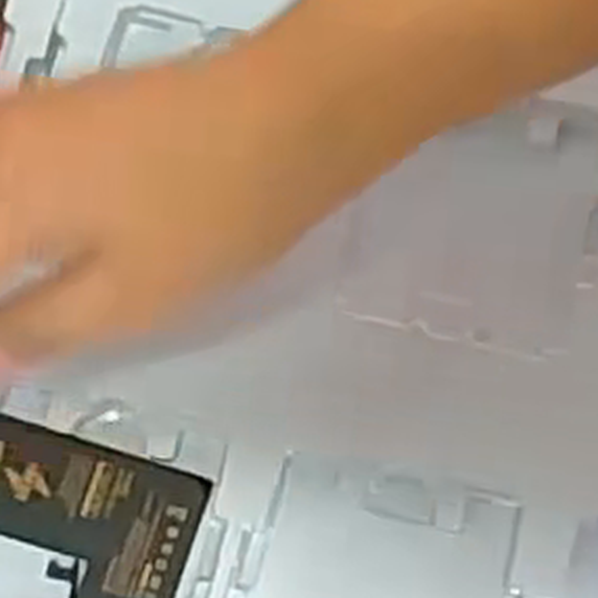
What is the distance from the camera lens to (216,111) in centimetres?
33.8

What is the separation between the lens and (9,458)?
45.7 cm

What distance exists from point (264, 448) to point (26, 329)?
0.425ft

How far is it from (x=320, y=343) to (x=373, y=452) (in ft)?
0.135

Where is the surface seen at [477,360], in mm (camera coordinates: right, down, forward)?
(60, 21, 456)

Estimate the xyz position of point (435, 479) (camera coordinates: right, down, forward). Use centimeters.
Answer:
(4.6, 6.0, 44.8)

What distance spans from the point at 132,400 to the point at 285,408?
0.168ft

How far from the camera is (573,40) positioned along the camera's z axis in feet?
1.106

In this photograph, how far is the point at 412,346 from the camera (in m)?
0.459

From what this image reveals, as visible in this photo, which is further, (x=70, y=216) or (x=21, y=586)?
(x=21, y=586)

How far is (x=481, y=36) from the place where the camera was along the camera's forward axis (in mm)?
332

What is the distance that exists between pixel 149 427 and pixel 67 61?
13.8 centimetres

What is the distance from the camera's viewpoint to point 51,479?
0.456 metres

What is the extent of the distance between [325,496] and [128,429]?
7.0cm

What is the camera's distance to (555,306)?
460 mm

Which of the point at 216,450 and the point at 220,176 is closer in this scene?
the point at 220,176

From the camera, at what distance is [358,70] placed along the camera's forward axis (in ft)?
1.092

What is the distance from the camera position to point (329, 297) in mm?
466

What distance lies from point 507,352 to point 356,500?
71 mm

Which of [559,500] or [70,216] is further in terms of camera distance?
[559,500]

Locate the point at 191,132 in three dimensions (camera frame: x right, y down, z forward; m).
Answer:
(-0.026, -0.040, 0.338)
